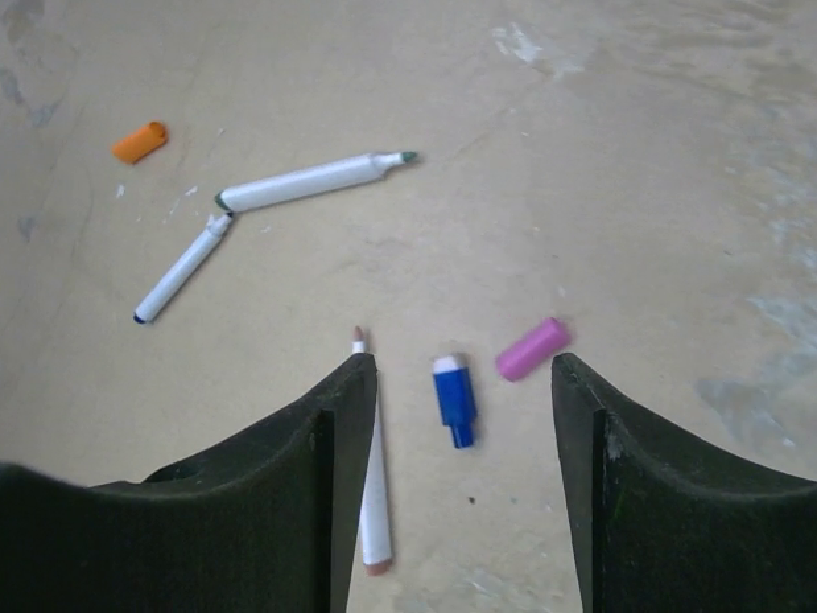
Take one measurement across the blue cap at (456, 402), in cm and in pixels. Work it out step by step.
Physical size ~ 3.9 cm
Endpoints: (448, 356), (464, 447)
Size in pixels = sqrt((464 - 448)**2 + (447 - 356)**2) = 92 px
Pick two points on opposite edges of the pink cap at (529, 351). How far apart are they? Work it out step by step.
Physical size ~ 3.2 cm
Endpoints: (500, 374), (563, 326)
Size in pixels = sqrt((563 - 500)**2 + (374 - 326)**2) = 79 px
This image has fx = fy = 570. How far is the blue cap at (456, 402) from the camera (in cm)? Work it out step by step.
Depth = focal length * physical size / size in pixels = 570 * 3.9 / 92 = 24.2 cm
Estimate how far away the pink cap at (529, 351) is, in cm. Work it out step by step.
Depth = focal length * physical size / size in pixels = 570 * 3.2 / 79 = 23.1 cm
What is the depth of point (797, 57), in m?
0.207
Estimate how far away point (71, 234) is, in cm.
34.1
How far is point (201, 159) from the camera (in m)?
0.305
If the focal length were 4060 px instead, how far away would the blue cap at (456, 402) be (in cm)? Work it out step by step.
Depth = focal length * physical size / size in pixels = 4060 * 3.9 / 92 = 172.1 cm
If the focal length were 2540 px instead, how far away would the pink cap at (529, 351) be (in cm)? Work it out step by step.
Depth = focal length * physical size / size in pixels = 2540 * 3.2 / 79 = 102.9 cm
